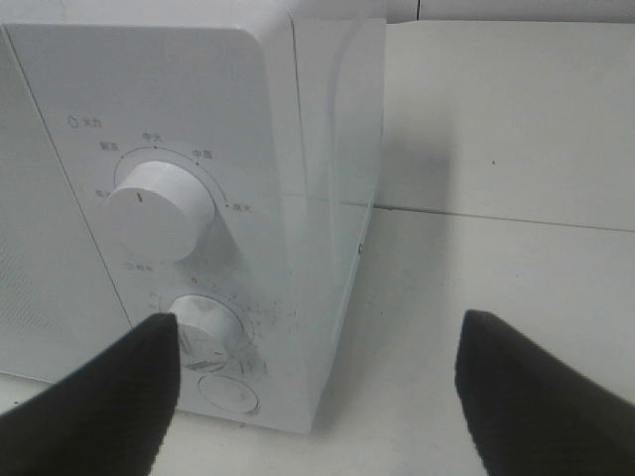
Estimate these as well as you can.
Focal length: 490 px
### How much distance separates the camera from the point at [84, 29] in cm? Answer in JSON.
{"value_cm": 16.0}

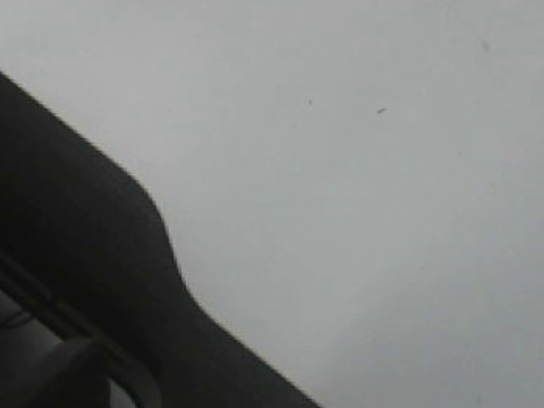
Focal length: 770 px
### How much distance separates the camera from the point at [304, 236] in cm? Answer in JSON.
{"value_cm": 32.9}

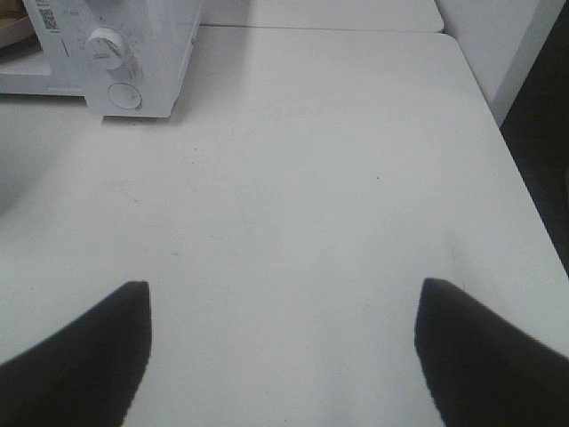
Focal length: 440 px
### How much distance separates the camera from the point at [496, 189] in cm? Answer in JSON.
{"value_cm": 48.7}

